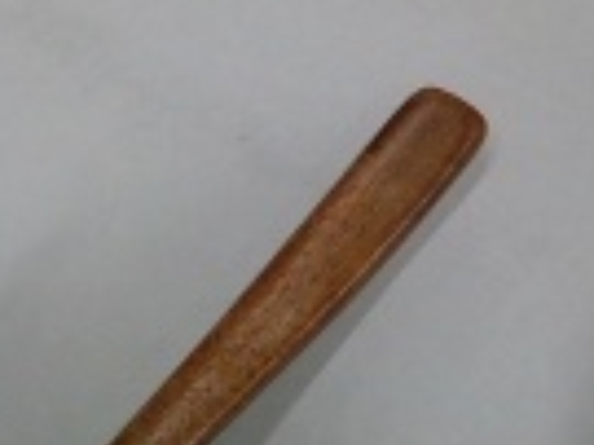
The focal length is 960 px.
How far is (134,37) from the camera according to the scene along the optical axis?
0.188 m

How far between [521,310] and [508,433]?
0.85 inches

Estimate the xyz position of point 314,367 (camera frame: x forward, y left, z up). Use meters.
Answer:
(0.148, -0.003, -0.022)

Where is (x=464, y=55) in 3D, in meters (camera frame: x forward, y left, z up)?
(0.189, -0.034, 0.034)

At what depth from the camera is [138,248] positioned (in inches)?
6.31

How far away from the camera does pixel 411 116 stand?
0.169 metres

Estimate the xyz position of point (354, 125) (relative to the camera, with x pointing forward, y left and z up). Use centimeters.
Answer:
(17.7, -1.1, 1.8)

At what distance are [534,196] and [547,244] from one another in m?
0.010

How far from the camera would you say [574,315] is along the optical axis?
155 millimetres

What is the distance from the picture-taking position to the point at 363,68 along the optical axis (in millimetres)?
186

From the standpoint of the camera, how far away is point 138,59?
0.606 feet

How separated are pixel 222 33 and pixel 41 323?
7.0 centimetres

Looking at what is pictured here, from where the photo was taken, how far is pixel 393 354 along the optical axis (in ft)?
0.492

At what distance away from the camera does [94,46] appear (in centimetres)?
18.7

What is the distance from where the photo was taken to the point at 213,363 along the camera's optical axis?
141mm

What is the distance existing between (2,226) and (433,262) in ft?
0.236
